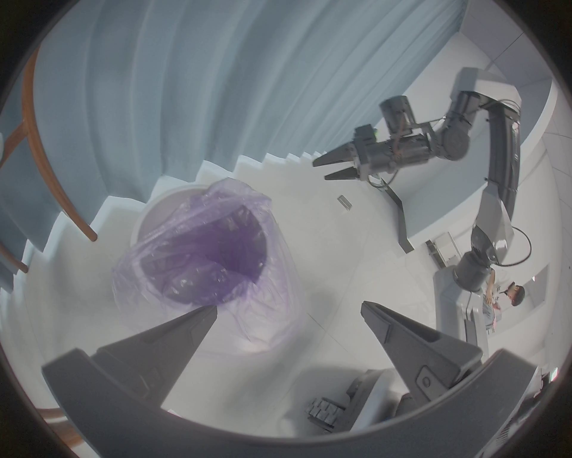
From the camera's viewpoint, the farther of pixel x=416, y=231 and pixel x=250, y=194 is pixel x=416, y=231.
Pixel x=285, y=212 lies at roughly 69.9 cm from the camera.
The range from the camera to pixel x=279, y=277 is 25.7 cm.
